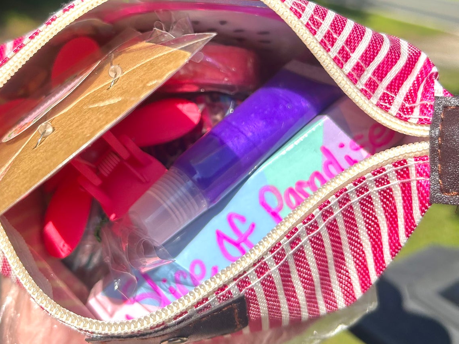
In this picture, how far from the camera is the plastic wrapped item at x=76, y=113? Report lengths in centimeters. 19.6 cm
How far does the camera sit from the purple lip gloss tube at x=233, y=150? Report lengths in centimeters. 21.7 cm
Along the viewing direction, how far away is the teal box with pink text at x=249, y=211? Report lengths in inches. 8.6 in
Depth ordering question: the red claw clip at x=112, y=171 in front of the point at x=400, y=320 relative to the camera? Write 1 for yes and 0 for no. 1
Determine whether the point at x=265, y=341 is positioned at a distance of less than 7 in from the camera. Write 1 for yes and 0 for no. 0
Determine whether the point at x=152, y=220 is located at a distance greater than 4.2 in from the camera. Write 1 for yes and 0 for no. 1
